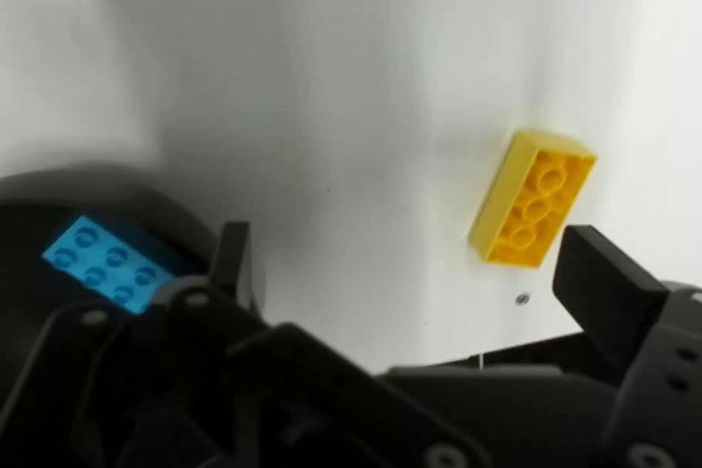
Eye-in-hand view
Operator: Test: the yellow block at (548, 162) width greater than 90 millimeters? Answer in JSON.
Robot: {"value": false}
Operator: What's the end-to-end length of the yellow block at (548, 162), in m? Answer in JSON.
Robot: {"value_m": 0.069}
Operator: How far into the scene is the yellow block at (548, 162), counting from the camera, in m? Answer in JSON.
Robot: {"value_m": 0.264}
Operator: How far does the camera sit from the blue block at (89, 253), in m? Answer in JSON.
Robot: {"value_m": 0.258}
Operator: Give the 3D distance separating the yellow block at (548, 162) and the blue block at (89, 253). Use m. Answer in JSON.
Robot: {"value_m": 0.216}
